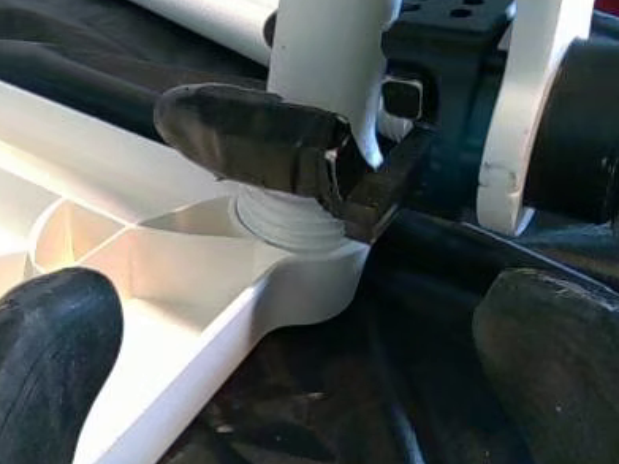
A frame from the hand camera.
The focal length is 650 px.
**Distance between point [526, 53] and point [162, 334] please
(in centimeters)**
It's about 13.4 centimeters.

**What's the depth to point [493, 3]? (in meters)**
It's roughly 0.177 meters from the lens.

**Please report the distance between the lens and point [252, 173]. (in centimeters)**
Looks like 19.2 centimeters.

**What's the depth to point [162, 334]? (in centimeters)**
The camera is 20.6 centimeters from point [162, 334].

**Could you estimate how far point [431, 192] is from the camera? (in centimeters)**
The camera is 19.7 centimeters from point [431, 192].

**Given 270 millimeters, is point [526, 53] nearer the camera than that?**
yes

